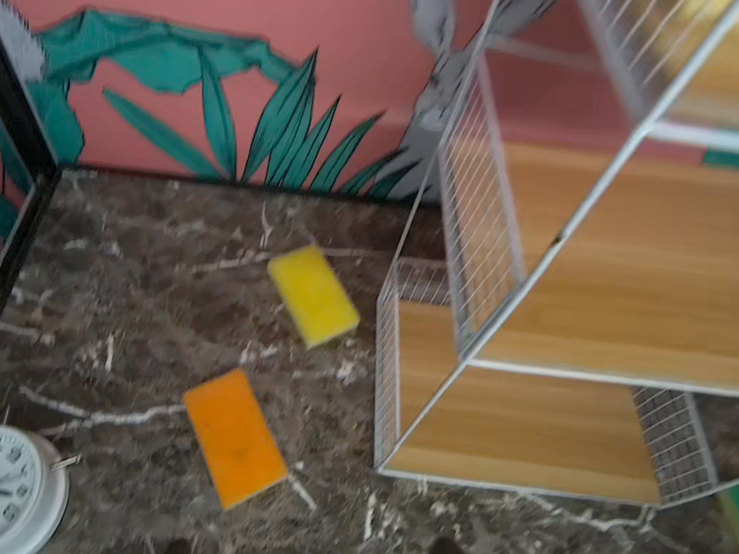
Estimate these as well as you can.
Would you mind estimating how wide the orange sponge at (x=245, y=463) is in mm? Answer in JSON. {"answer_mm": 67}
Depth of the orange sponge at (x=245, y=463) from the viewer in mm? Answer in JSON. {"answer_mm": 467}
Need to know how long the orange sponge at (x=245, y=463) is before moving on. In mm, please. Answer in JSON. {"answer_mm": 116}
